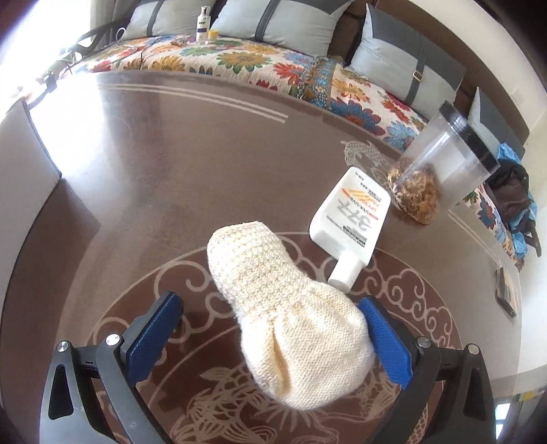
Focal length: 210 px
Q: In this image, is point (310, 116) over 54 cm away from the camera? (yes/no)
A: no
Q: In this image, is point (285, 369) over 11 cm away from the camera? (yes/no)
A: no
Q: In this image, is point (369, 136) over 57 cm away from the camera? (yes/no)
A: no
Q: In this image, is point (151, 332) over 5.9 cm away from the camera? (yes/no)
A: yes
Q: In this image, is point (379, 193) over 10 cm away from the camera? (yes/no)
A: yes
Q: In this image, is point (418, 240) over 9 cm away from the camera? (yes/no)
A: yes
